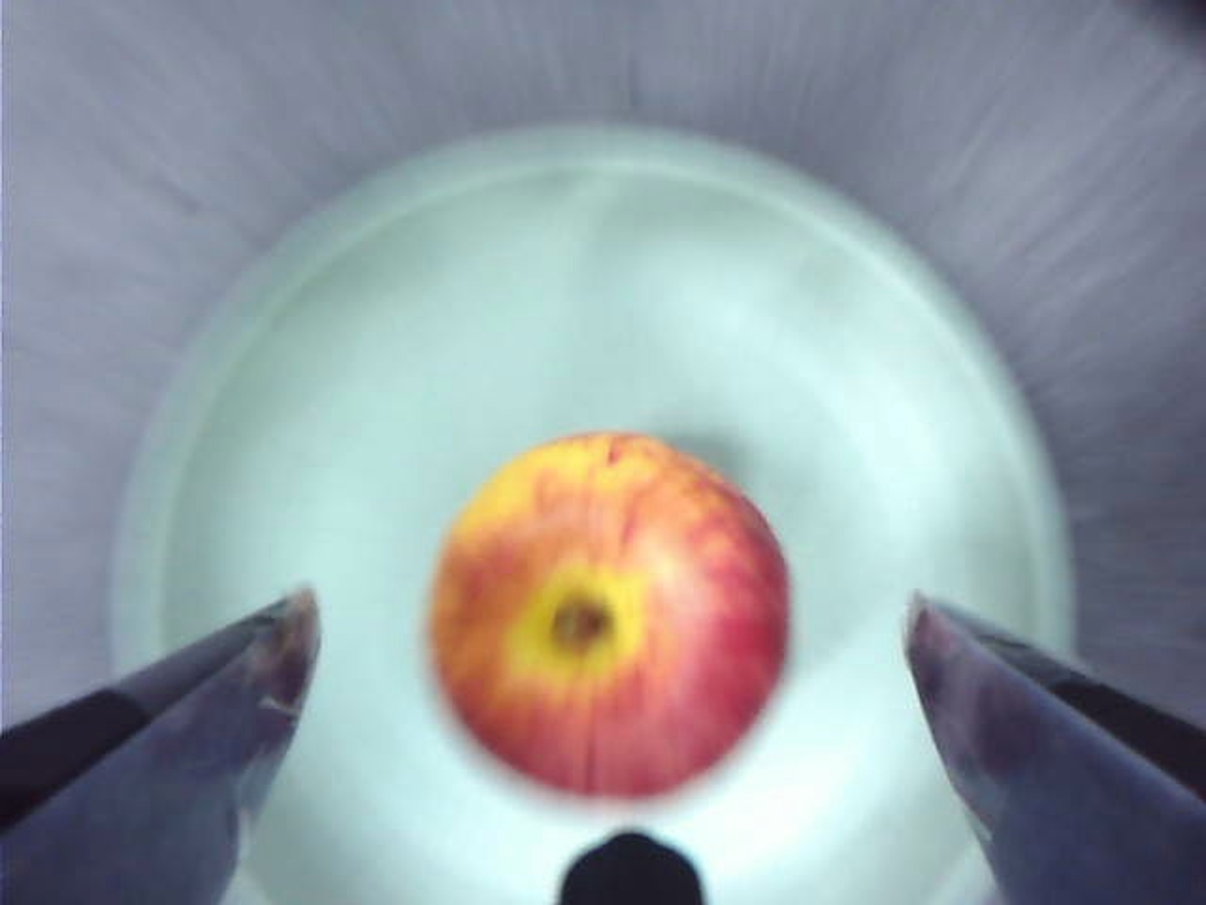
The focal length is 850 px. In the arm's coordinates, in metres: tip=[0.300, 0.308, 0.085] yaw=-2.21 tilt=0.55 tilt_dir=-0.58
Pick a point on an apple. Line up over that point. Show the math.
Apple: pixel (607, 613)
Going straight down, the gripper lands at: (617, 613)
Error right in the picture ≈ -0.001 m
Error up in the picture ≈ 0.000 m
Picture right, in the arm's axes = (cos(yaw), sin(yaw)) = (cos(-2.21), sin(-2.21)) = (-0.597, -0.803)
Picture up, in the arm's axes = (-sin(yaw), cos(yaw)) = (0.803, -0.597)
Move = error right * picture right + error up * picture up = -0.001 * (-0.597, -0.803) + 0.000 * (0.803, -0.597) = (0.001, 0.001) m
Target = tip + move = (0.300, 0.308) + (0.001, 0.001) = (0.301, 0.309) m
Distance to move = sqrt(0.001^2 + 0.001^2) = 0.001 m
Lined up before the move (within 0.02 m)? 0.001 < 0.02, so yes
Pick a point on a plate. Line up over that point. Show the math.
Plate: pixel (886, 394)
Going straight down, the gripper lands at: (617, 613)
Error right in the picture ≈ 0.059 m
Error up in the picture ≈ 0.049 m
Picture right, in the arm's axes = (cos(yaw), sin(yaw)) = (cos(-2.21), sin(-2.21)) = (-0.597, -0.803)
Picture up, in the arm's axes = (-sin(yaw), cos(yaw)) = (0.803, -0.597)
Move = error right * picture right + error up * picture up = 0.059 * (-0.597, -0.803) + 0.049 * (0.803, -0.597) = (0.004, -0.077) m
Target = tip + move = (0.300, 0.308) + (0.004, -0.077) = (0.304, 0.231) m
Distance to move = sqrt(0.004^2 + (-0.077)^2) = 0.077 m
Lined up before the move (within 0.02 m)? 0.077 >= 0.02, so no
